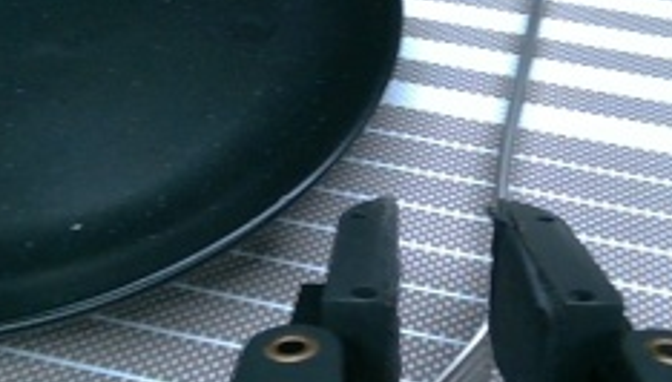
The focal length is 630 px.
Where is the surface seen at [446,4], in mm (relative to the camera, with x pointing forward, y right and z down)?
(229, 41, -68)

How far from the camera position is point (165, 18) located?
21.5 centimetres

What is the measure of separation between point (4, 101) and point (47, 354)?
0.271 feet

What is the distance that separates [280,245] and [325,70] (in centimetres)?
5.6

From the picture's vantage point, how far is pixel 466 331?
151mm

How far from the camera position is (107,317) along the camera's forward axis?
158mm

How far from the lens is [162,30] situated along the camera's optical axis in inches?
8.33

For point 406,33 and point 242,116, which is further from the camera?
point 406,33

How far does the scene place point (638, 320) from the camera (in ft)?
0.49

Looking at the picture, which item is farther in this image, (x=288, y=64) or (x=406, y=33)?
(x=406, y=33)

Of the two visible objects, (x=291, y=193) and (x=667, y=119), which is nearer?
(x=291, y=193)

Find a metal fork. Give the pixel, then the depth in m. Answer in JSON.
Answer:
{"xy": [524, 73], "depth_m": 0.202}

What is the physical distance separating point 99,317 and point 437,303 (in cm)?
8.4

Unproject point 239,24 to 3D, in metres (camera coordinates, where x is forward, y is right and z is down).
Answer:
(0.211, -0.031, -0.054)

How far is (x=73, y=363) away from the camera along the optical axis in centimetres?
15.1

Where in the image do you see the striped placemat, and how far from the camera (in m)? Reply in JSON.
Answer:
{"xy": [650, 133], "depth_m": 0.188}

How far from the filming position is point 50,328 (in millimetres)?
157

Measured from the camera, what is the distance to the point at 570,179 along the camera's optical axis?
0.585 feet

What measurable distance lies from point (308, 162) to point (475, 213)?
0.164 feet
